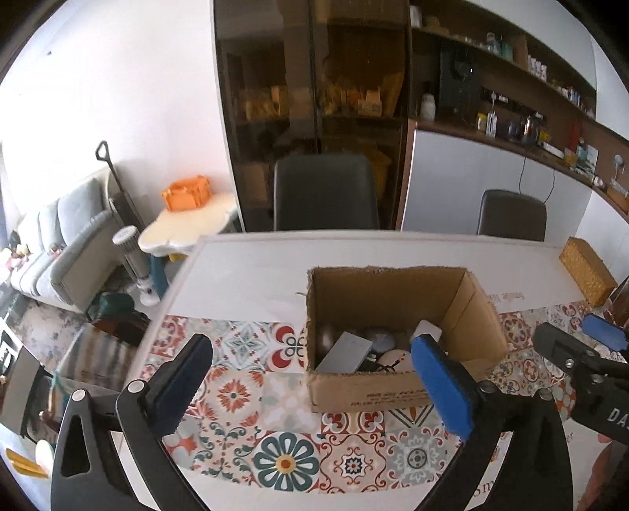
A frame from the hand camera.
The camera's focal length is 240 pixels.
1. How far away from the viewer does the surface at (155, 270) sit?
That's 49.5 inches.
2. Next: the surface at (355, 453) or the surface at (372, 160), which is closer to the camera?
The surface at (355, 453), by the look of it.
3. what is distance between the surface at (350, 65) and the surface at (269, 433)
Looks like 49.6 inches.
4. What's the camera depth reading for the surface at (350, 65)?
It's roughly 30.8 inches from the lens.
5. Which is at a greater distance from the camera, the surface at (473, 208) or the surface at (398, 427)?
The surface at (473, 208) is the farther one.
